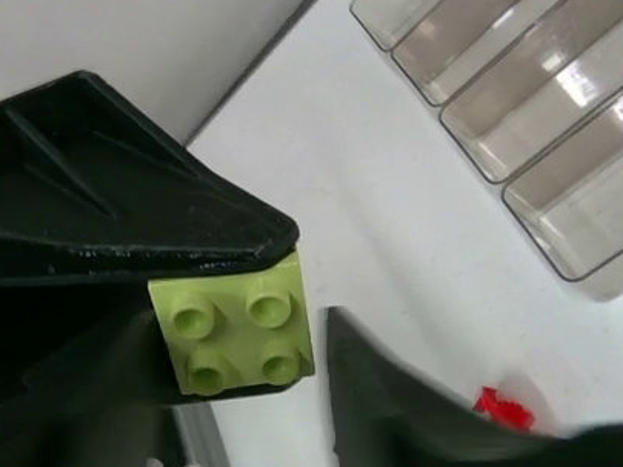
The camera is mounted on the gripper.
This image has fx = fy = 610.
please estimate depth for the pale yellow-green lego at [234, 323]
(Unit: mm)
130 millimetres

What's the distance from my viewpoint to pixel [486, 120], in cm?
47.9 centimetres

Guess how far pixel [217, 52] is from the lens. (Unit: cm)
75.3 centimetres

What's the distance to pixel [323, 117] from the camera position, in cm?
59.5 centimetres

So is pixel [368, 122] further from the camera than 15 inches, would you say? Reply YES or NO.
YES

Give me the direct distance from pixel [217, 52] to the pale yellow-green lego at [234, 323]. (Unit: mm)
676 millimetres

